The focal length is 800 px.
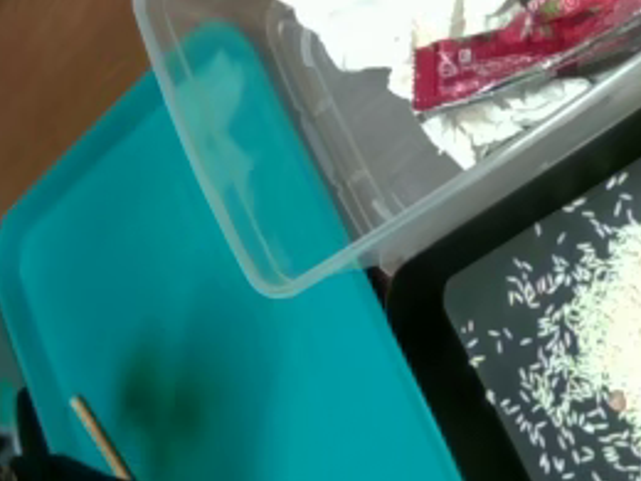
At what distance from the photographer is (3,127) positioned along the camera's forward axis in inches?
25.72

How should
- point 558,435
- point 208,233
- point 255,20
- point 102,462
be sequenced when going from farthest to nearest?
point 102,462 > point 208,233 > point 255,20 > point 558,435

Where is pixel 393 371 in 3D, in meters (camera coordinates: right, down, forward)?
(0.041, 0.071, 0.437)

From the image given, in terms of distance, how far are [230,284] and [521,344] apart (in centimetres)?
19.6

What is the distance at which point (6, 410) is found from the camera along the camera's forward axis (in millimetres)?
596

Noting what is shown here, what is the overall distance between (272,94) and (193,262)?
0.418 feet

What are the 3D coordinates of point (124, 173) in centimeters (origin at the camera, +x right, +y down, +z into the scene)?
(-13.3, -4.6, 56.6)

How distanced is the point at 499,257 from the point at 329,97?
138mm

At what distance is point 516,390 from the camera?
0.392 m

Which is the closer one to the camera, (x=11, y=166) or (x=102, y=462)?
(x=102, y=462)

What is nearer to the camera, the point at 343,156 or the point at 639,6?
the point at 639,6

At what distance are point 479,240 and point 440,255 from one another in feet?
0.072

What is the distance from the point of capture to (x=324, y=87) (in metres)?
0.460

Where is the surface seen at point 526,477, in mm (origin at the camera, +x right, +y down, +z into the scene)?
(102, 117, 390)

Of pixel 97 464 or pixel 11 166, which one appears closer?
pixel 97 464

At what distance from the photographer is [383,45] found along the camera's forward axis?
409 millimetres

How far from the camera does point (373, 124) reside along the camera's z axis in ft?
1.442

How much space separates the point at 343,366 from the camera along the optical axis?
457mm

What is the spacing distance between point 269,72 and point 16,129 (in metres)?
0.268

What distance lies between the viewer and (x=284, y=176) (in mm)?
460

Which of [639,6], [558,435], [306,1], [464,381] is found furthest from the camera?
[306,1]

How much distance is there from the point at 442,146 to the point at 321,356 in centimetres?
14.6

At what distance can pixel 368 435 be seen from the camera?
1.465 feet
